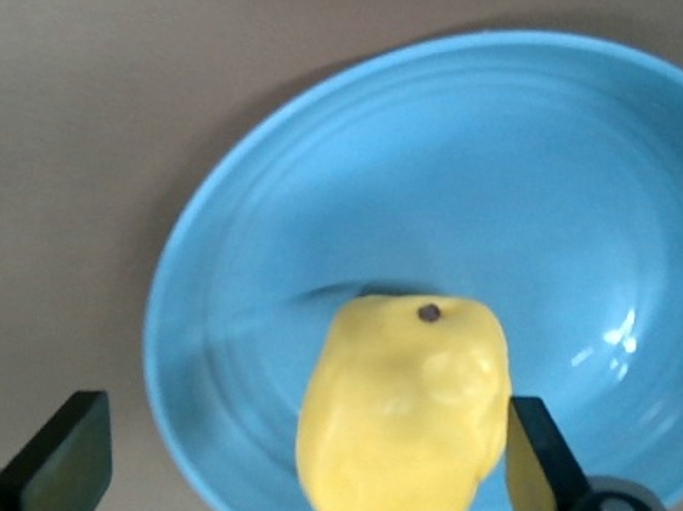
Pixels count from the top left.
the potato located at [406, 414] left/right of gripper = Right.
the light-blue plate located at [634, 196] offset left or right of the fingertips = Right by 9.7 cm.
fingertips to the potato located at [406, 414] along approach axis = 1.0 cm.
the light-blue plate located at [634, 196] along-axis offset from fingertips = 5.0 cm.
